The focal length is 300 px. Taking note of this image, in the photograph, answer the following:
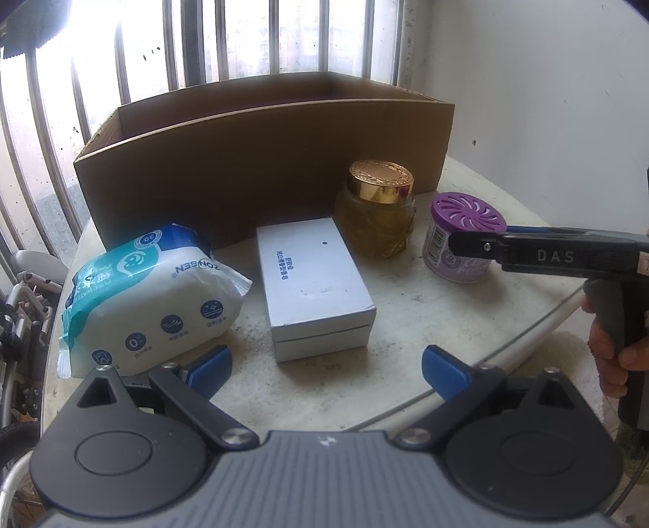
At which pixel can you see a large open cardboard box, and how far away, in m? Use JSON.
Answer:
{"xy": [263, 162], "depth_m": 0.245}

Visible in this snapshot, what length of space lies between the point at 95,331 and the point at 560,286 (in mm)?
407

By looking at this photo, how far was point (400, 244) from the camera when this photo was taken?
0.892 feet

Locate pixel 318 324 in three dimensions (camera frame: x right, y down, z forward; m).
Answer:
(-0.006, 0.028, 0.175)

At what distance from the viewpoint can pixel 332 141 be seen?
0.870ft

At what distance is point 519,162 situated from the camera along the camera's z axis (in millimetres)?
614

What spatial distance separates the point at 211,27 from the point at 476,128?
0.75 m

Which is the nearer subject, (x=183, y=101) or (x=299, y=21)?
(x=183, y=101)

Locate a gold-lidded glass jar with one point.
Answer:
(377, 215)

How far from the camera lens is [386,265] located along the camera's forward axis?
27.1cm

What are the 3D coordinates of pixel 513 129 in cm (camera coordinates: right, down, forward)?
(46.3, -36.7, 59.3)

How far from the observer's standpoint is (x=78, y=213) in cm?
64.6

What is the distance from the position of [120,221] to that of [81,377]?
0.13 m

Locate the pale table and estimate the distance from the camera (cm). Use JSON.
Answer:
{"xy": [426, 317], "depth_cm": 22.8}

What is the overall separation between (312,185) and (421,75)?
801mm

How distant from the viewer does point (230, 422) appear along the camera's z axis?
0.07m

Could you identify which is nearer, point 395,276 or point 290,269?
point 290,269

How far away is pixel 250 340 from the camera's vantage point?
20.6cm

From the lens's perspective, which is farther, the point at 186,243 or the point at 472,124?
the point at 472,124

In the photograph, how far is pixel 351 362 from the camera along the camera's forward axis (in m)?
0.20

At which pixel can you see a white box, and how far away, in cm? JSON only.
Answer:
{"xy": [316, 280], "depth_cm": 19.7}
